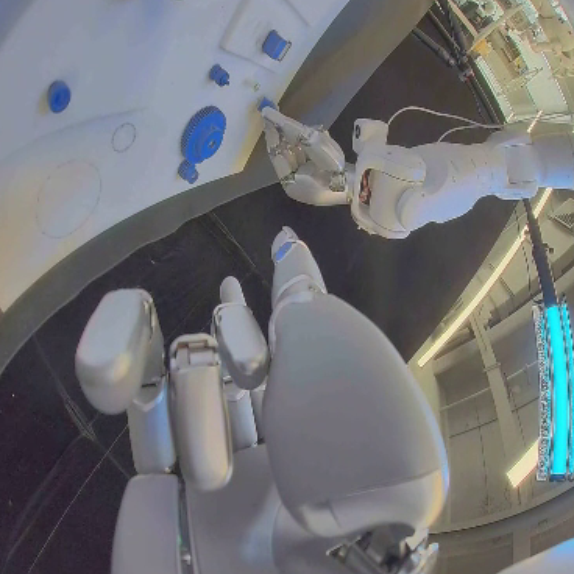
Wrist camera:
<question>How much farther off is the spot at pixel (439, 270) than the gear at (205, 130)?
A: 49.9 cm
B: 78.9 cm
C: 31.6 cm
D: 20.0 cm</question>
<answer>B</answer>
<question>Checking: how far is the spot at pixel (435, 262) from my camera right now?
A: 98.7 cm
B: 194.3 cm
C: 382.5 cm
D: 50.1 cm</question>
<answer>A</answer>
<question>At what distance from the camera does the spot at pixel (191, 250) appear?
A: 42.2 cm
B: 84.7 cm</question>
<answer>B</answer>
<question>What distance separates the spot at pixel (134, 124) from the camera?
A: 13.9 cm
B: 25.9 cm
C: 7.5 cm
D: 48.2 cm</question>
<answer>A</answer>
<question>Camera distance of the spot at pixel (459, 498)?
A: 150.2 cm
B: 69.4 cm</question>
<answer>A</answer>
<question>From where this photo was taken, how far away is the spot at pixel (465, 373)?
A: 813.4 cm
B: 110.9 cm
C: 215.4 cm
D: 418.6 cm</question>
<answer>C</answer>
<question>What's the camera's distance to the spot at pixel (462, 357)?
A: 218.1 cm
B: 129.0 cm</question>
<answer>A</answer>
